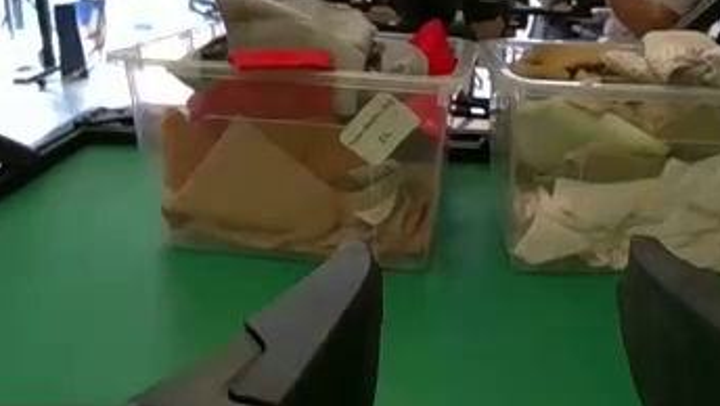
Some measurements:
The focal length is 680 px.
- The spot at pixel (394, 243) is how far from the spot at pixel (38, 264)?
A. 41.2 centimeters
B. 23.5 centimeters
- B
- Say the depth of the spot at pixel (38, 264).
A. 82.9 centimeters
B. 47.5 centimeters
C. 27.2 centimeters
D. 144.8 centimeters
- B
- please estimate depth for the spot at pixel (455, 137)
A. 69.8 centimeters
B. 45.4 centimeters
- A
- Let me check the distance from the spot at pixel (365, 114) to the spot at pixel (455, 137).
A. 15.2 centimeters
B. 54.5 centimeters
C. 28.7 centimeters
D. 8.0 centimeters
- C
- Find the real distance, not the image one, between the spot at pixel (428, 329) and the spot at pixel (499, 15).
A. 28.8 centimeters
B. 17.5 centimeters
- A
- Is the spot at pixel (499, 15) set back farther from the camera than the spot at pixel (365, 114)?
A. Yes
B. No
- A
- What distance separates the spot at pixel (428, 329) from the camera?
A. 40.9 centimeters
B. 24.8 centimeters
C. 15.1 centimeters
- A
